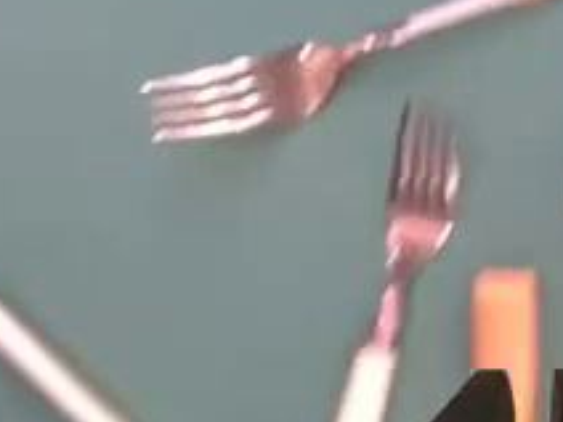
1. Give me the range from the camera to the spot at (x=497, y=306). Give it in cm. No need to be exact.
27 cm.
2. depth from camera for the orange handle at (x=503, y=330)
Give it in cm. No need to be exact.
26 cm.
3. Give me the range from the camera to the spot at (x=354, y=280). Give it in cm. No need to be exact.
30 cm.
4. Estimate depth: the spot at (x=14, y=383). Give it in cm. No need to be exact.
36 cm.
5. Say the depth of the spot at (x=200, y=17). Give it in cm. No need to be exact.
34 cm.
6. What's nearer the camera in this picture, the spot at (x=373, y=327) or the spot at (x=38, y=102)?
The spot at (x=373, y=327).
